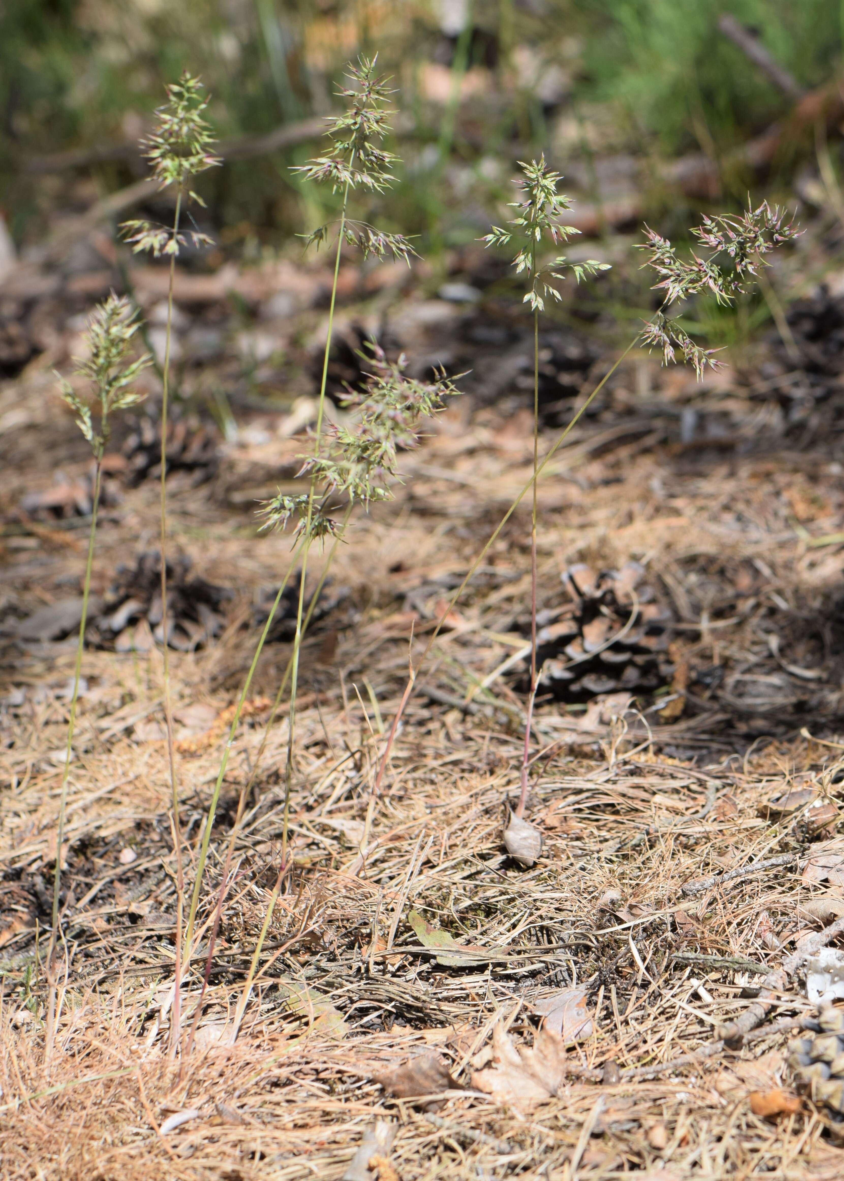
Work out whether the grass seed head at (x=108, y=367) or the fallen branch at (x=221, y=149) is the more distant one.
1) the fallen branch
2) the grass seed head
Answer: 1) the fallen branch
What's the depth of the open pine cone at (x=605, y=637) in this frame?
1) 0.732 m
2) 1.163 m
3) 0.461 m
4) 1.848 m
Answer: 3) 0.461 m
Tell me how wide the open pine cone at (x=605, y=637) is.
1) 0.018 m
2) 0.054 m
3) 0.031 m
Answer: 2) 0.054 m
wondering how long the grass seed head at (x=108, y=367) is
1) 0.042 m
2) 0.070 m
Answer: 1) 0.042 m
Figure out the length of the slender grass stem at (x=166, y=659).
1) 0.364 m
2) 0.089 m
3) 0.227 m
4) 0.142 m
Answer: 3) 0.227 m
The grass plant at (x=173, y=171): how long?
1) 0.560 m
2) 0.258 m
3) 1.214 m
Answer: 2) 0.258 m
